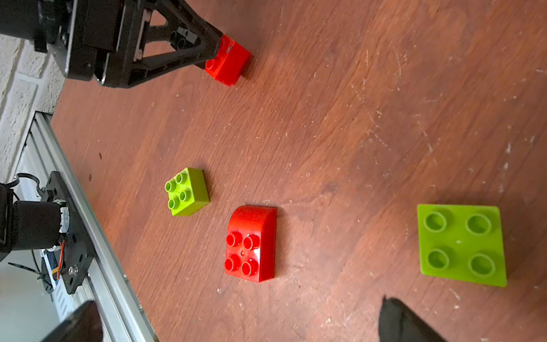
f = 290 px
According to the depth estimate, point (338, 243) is 19.4 cm from the camera.
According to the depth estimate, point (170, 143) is 30.1 cm from the camera.
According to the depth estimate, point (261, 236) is 20.5 cm from the camera.
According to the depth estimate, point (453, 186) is 16.5 cm from the camera.
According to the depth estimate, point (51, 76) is 55.0 cm from the camera.
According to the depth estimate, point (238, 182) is 24.4 cm from the camera.
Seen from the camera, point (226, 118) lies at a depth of 25.9 cm.
